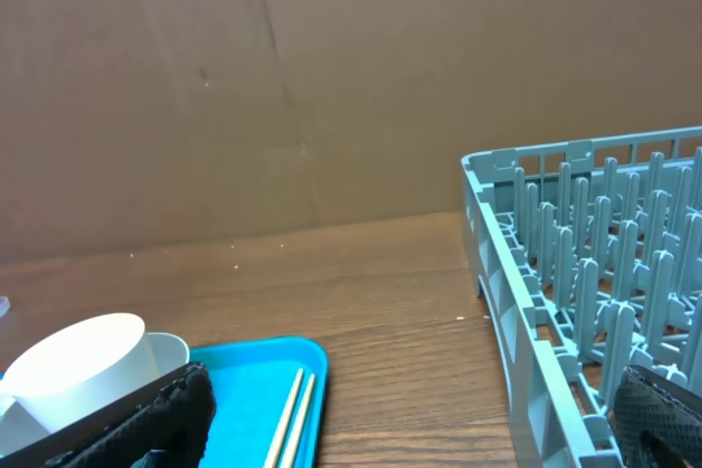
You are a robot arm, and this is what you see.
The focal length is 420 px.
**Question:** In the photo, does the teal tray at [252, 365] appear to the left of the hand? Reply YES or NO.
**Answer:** YES

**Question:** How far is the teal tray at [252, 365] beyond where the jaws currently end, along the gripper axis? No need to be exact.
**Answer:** 0.22 m

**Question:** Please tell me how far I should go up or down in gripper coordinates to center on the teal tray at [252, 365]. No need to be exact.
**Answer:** 0.19 m down

